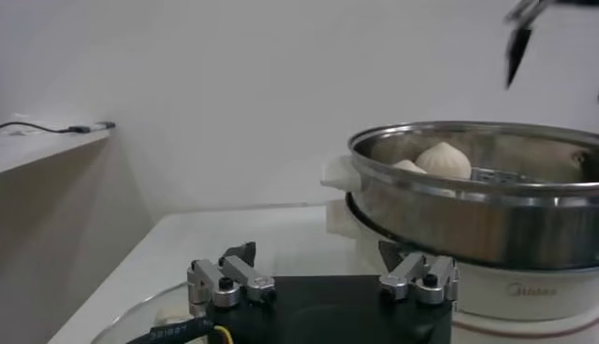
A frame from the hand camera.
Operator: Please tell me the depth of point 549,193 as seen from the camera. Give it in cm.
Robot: 22.4 cm
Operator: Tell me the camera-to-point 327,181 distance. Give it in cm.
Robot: 34.1 cm
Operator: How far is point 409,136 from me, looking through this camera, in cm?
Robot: 46.6 cm
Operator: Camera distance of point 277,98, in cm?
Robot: 66.2 cm
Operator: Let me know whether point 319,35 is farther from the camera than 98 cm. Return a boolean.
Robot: False
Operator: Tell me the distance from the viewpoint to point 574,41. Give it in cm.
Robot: 62.6 cm
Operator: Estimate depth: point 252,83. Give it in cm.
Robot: 65.2 cm
